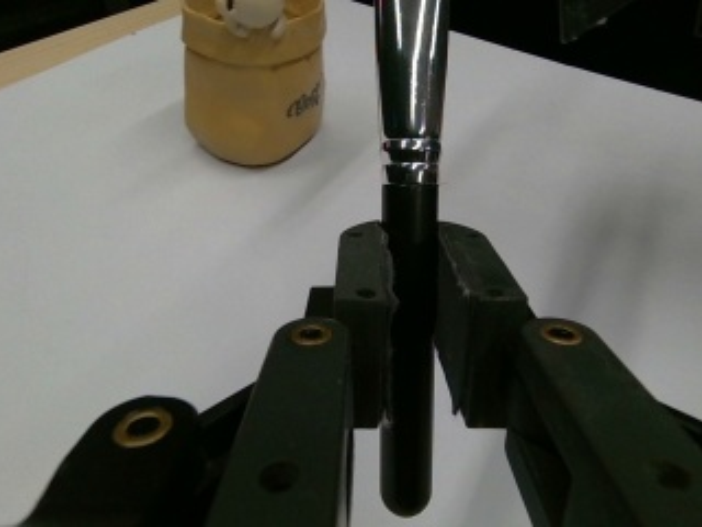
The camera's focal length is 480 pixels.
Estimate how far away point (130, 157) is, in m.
0.272
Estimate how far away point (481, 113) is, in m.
0.343
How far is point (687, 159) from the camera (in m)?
0.327
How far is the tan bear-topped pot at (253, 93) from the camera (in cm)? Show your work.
Actual size ~ 7.4 cm
Edges: (185, 83), (323, 83)
Apparent size = 323 - 185 = 138 px
Depth = focal length * actual size / apparent size = 480 * 7.4 / 138 = 25.7 cm
